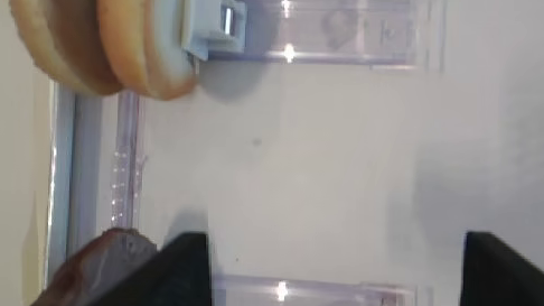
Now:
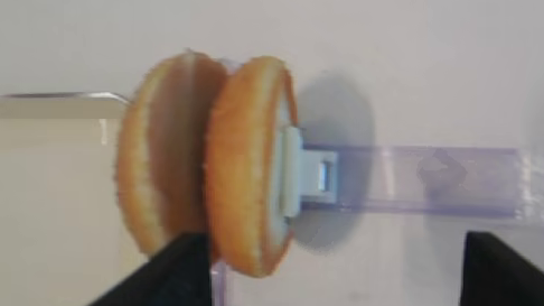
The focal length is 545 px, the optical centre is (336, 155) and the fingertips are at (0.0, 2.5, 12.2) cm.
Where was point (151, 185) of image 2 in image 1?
out of view
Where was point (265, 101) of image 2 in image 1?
out of view
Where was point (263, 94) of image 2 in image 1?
out of view
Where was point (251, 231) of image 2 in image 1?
[135, 34]
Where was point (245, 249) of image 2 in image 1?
[131, 54]
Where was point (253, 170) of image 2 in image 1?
out of view
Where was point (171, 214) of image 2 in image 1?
[63, 24]
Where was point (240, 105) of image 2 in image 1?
out of view
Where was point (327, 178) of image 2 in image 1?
[233, 25]
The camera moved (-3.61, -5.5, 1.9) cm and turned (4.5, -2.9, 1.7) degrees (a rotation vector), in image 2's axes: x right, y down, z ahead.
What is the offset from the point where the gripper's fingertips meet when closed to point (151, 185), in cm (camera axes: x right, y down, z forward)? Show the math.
In image 1: out of view, so can't triangulate
Depth ≈ 20.2 cm
Right of the camera = (x - centre x) × depth / focal length = (151 - 336) × 20.2 / 545 = -6.9 cm
Down from the camera = (y - centre y) × depth / focal length = (185 - 155) × 20.2 / 545 = 1.1 cm
Offset = (right, down, depth) - fingertips = (-6.9, 1.1, 20.2) - (0.0, 2.5, 12.2) = (-6.9, -1.4, 8.0) cm
Between the fingers? no
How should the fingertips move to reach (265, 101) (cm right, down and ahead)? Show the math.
In image 1: out of view, so can't triangulate
Depth ≈ 20.3 cm
Right of the camera = (x - centre x) × depth / focal length = (265 - 336) × 20.3 / 545 = -2.6 cm
Down from the camera = (y - centre y) × depth / focal length = (101 - 155) × 20.3 / 545 = -2.0 cm
Offset = (right, down, depth) - fingertips = (-2.6, -2.0, 20.3) - (0.0, 2.5, 12.2) = (-2.6, -4.5, 8.1) cm
Between the fingers? no
